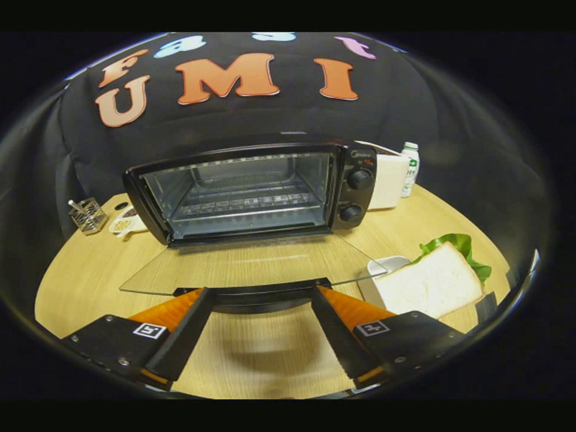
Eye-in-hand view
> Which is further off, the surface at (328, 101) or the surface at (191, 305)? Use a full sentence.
Of the surface at (328, 101) and the surface at (191, 305), the more remote from the camera is the surface at (328, 101).
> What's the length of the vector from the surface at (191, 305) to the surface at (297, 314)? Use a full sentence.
Measured in 3D, the distance from the surface at (191, 305) to the surface at (297, 314) is 16.3 cm.
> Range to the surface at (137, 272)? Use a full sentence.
The surface at (137, 272) sits 27.8 cm from the camera.
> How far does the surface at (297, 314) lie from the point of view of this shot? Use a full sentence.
The z-distance from the camera to the surface at (297, 314) is 22.7 cm.
